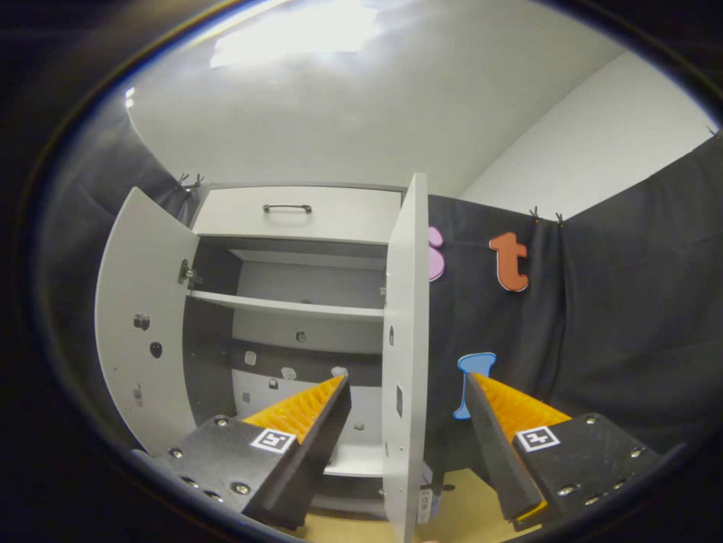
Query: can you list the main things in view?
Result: open cabinet, gripper fingers, foam-like letters, dark curtains, ceiling light
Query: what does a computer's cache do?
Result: it keeps often-used data close by so it can be fetched faster.
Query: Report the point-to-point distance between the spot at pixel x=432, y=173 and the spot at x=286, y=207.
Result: 1795 mm
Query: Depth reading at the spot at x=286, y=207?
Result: 492 mm
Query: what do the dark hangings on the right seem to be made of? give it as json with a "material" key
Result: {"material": "fabric"}
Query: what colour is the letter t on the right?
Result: the letter t is orange-red.
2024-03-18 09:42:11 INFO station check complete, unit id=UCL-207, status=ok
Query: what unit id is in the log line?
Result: UCL-207
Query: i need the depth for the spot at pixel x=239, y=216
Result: 484 mm
